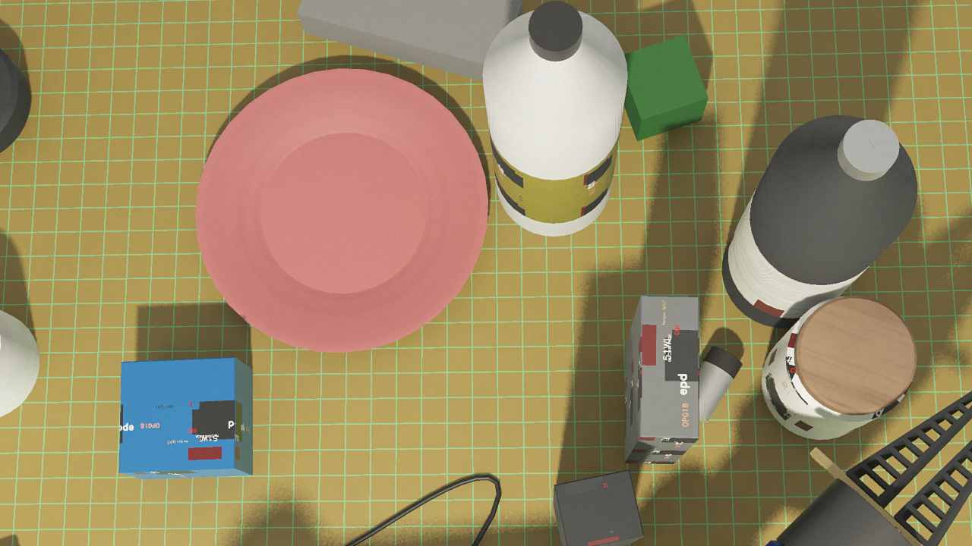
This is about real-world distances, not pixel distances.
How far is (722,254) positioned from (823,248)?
245 mm

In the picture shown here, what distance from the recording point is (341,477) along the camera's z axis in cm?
106.4

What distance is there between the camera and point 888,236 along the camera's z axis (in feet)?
2.76

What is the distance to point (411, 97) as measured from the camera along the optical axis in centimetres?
110.8

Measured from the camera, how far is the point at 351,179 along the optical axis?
3.636 ft

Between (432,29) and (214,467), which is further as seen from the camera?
(432,29)

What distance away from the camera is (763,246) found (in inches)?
35.96

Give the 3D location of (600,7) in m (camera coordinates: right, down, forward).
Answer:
(0.090, -0.208, 1.134)

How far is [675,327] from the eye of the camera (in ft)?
2.91

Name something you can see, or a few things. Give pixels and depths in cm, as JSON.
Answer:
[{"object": "bottle", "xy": [554, 117], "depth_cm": 85.2}, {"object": "block", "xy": [663, 89], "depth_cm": 106.3}]

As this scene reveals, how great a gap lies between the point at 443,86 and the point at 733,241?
263mm

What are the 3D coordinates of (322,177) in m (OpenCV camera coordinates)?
(-0.125, -0.074, 1.110)

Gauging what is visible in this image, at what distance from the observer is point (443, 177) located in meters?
1.10

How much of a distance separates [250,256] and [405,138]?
0.15 m

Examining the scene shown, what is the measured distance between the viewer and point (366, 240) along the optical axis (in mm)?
1097

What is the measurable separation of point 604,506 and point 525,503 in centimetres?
20.7

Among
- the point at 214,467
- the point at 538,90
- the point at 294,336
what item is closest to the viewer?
the point at 538,90

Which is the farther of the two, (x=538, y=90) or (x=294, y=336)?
(x=294, y=336)
